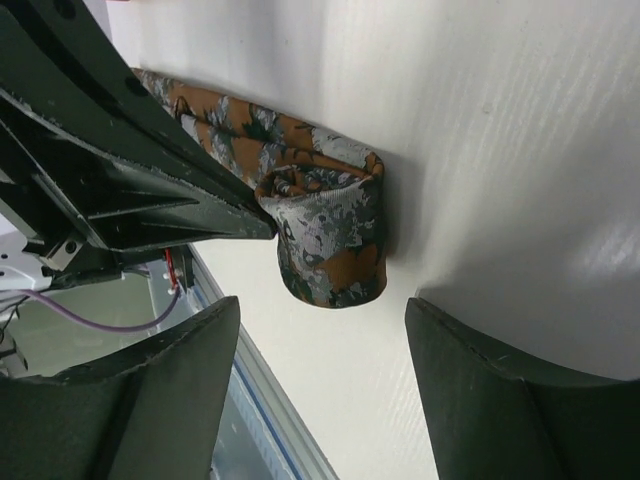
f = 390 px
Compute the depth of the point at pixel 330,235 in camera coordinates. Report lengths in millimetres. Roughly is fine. 155 mm
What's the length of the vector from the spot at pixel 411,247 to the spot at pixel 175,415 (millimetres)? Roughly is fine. 114 mm
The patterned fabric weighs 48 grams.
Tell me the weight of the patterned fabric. The patterned fabric weighs 48 grams.
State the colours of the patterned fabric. The fabric is brown and grey with dark patches.
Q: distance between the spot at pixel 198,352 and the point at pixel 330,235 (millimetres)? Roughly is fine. 71 mm
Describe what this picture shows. A robot gripper with black fingers is over a pale surface, next to a strip of patterned fabric with a folded or looped end.
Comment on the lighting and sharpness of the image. Dim, soft lighting; slightly soft focus.
